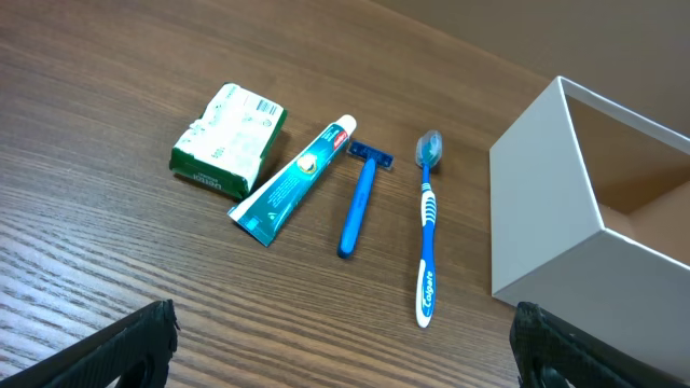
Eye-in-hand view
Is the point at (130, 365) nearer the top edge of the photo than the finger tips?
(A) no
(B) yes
(A) no
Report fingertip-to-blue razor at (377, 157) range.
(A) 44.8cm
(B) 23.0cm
(B) 23.0cm
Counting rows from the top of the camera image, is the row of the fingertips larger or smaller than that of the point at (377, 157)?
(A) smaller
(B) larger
(B) larger
